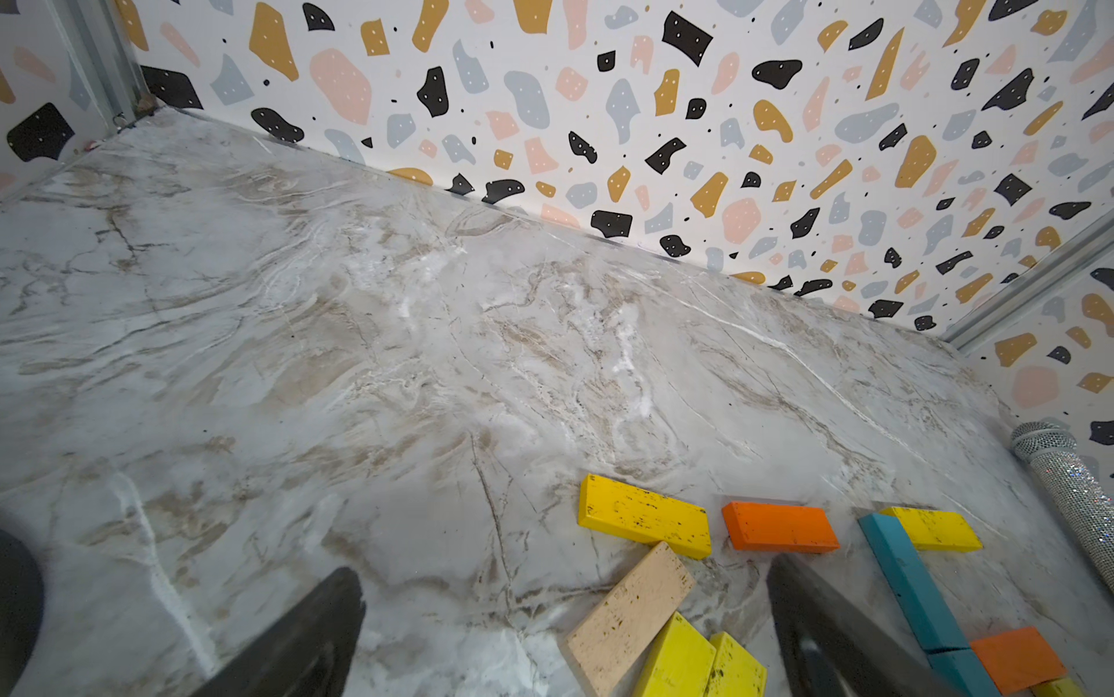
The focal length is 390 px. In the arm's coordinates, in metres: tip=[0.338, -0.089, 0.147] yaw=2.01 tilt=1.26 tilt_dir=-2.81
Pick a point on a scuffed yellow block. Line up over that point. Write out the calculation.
Scuffed yellow block: at (729, 669)
Going straight down, the gripper lands at: (461, 674)
Error right in the picture ≈ 0.147 m
Error up in the picture ≈ 0.007 m
Picture right, in the arm's axes = (cos(yaw), sin(yaw)) = (cos(2.01), sin(2.01)) = (-0.425, 0.905)
Picture up, in the arm's axes = (-sin(yaw), cos(yaw)) = (-0.905, -0.425)
Move = error right * picture right + error up * picture up = 0.147 * (-0.425, 0.905) + 0.007 * (-0.905, -0.425) = (-0.069, 0.130) m
Target = tip + move = (0.338, -0.089) + (-0.069, 0.130) = (0.269, 0.041) m
Distance to move = sqrt((-0.069)^2 + 0.130^2) = 0.147 m
Already lined up (within 0.02 m)? 0.147 >= 0.02, so no
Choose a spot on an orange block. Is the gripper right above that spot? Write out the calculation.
Orange block: at (763, 526)
Going straight down, the gripper lands at: (461, 674)
Error right in the picture ≈ 0.202 m
Error up in the picture ≈ 0.087 m
Picture right, in the arm's axes = (cos(yaw), sin(yaw)) = (cos(2.01), sin(2.01)) = (-0.425, 0.905)
Picture up, in the arm's axes = (-sin(yaw), cos(yaw)) = (-0.905, -0.425)
Move = error right * picture right + error up * picture up = 0.202 * (-0.425, 0.905) + 0.087 * (-0.905, -0.425) = (-0.165, 0.146) m
Target = tip + move = (0.338, -0.089) + (-0.165, 0.146) = (0.173, 0.057) m
Distance to move = sqrt((-0.165)^2 + 0.146^2) = 0.220 m
Lined up (within 0.02 m)? 0.220 >= 0.02, so no
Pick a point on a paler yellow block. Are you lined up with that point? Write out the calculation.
Paler yellow block: at (628, 512)
Going straight down, the gripper lands at: (461, 674)
Error right in the picture ≈ 0.094 m
Error up in the picture ≈ 0.082 m
Picture right, in the arm's axes = (cos(yaw), sin(yaw)) = (cos(2.01), sin(2.01)) = (-0.425, 0.905)
Picture up, in the arm's axes = (-sin(yaw), cos(yaw)) = (-0.905, -0.425)
Move = error right * picture right + error up * picture up = 0.094 * (-0.425, 0.905) + 0.082 * (-0.905, -0.425) = (-0.114, 0.050) m
Target = tip + move = (0.338, -0.089) + (-0.114, 0.050) = (0.224, -0.039) m
Distance to move = sqrt((-0.114)^2 + 0.050^2) = 0.124 m
Lined up (within 0.02 m)? 0.124 >= 0.02, so no
